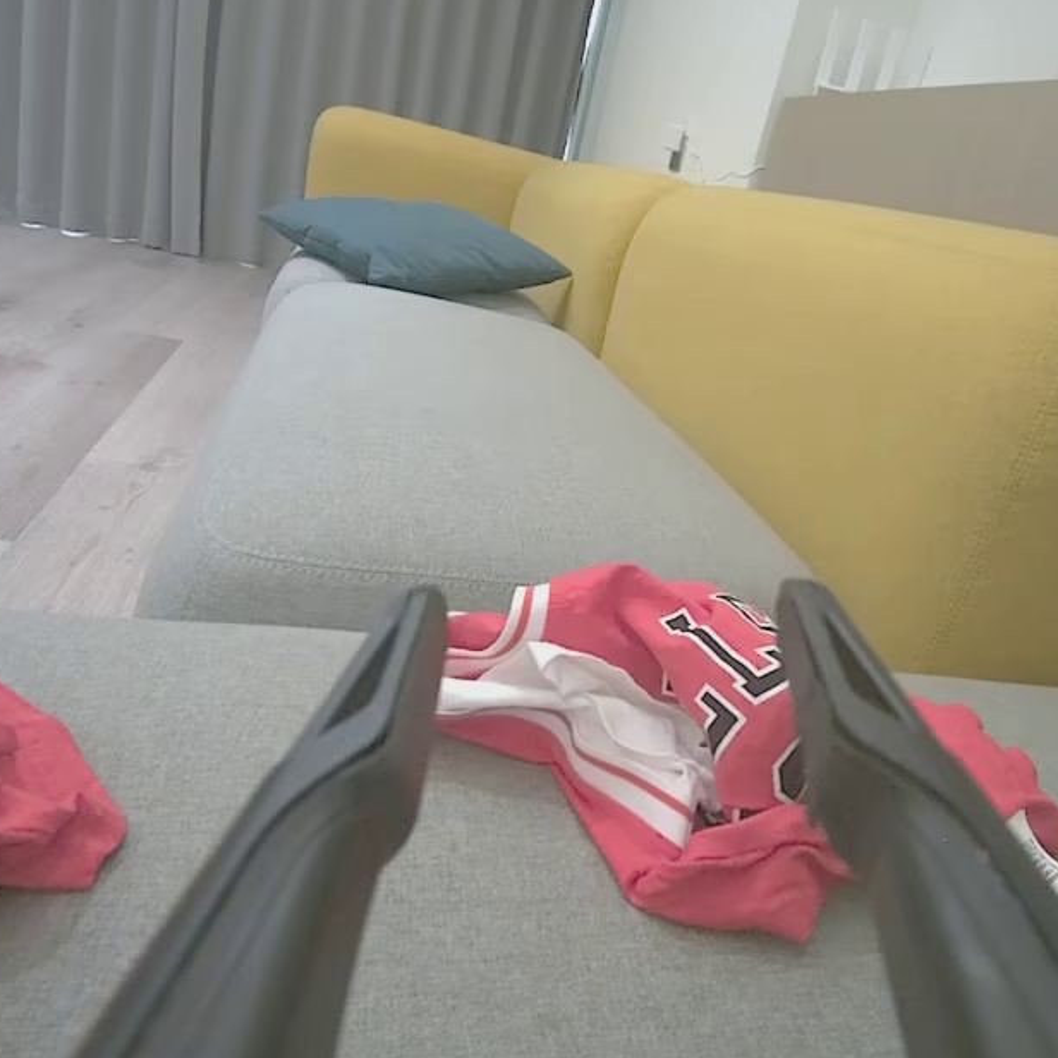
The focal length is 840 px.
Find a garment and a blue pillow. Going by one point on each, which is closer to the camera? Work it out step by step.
Garment: pixel (617, 682), depth ≈ 33.9 cm
Blue pillow: pixel (426, 248), depth ≈ 161.1 cm
Depths: 33.9 < 161.1
Closer: garment
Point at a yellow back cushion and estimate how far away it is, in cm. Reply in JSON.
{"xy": [991, 402], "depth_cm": 67.1}
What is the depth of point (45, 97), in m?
2.965
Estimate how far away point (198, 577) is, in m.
0.575
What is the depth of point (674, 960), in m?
0.282
